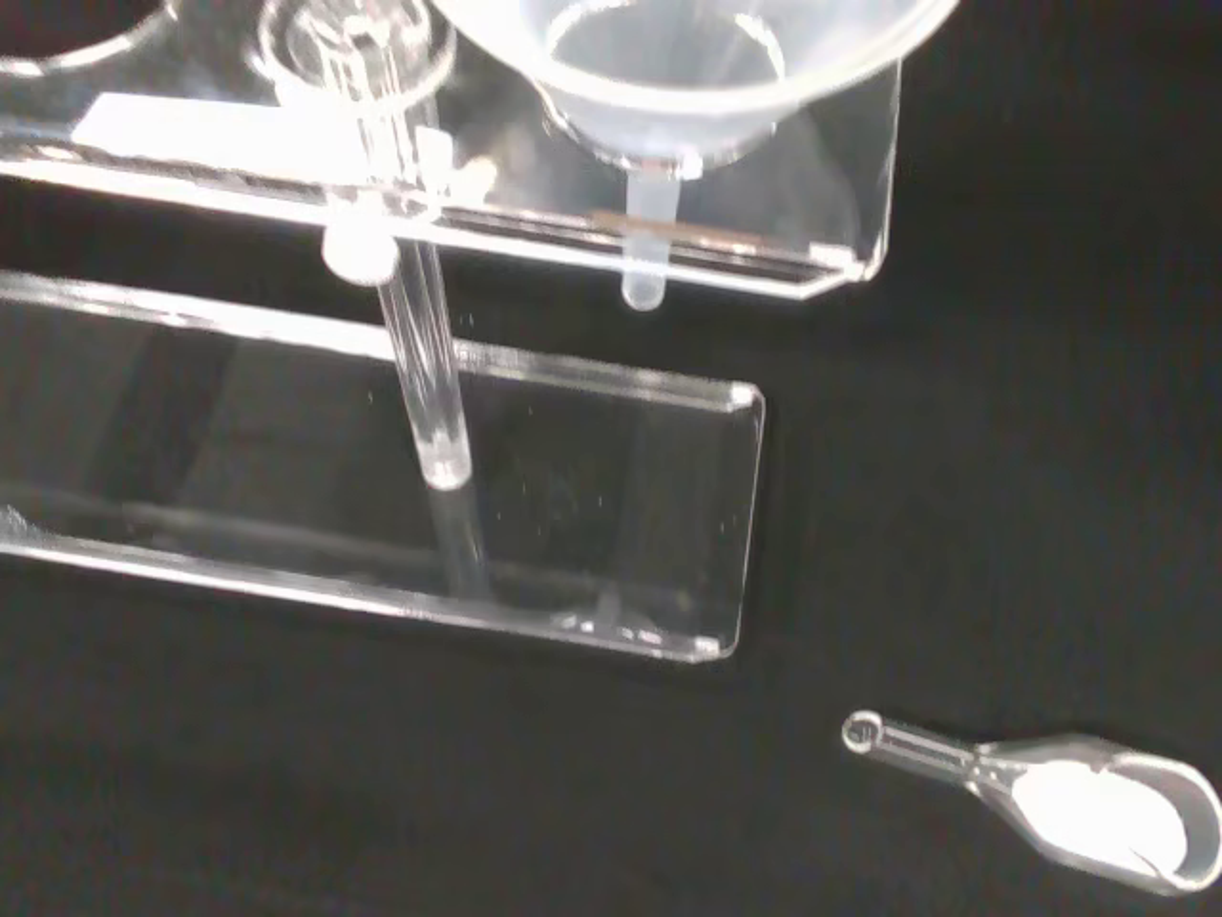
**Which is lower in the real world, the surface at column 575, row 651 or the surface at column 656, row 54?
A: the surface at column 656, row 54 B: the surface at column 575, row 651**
B

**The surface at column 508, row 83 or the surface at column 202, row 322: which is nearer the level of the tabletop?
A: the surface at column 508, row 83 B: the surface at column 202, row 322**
B

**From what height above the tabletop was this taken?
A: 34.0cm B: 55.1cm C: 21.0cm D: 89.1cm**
A

